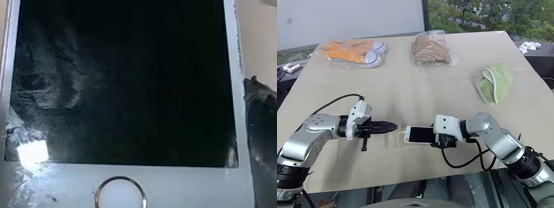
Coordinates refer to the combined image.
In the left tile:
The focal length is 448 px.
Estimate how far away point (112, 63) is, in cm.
10.2
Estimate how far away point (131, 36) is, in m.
0.10
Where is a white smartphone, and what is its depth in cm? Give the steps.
Pixel: (123, 14)
Endpoints: (4, 29), (237, 34)
Apparent size = √((237 - 4)² + (34 - 29)²) = 233 px
Actual size ≈ 5.5 cm
Distance = focal length · actual size / apparent size = 448 · 5.5 / 233 = 10.6 cm
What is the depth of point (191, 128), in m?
0.10
